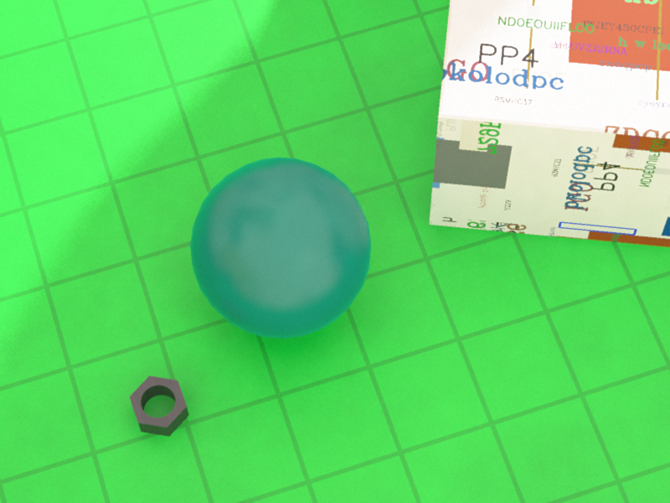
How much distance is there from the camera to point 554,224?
1.854 ft

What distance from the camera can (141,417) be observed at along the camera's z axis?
1.765 feet

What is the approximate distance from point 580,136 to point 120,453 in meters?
0.174

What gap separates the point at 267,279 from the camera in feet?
1.689

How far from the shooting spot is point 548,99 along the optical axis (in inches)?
20.24

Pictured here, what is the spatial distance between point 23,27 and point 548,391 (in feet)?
0.745

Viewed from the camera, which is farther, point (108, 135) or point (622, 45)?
point (108, 135)

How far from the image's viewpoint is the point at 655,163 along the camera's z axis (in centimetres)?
52.3

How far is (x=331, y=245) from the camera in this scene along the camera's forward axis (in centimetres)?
51.8

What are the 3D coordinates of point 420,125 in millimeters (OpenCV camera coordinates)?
(29, -43, 593)

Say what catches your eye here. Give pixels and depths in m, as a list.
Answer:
- nut [154, 390]: 0.546 m

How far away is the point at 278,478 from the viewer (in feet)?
1.764

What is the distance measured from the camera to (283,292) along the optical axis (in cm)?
51.6

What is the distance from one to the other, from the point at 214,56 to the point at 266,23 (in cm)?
2.3

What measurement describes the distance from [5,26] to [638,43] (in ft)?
0.750

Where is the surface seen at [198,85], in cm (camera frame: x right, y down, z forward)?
(-4.7, -5.8, 60.1)

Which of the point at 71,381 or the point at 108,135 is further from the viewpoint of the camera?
the point at 108,135

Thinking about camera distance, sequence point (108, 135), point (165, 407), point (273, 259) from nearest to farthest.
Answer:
point (273, 259) < point (165, 407) < point (108, 135)
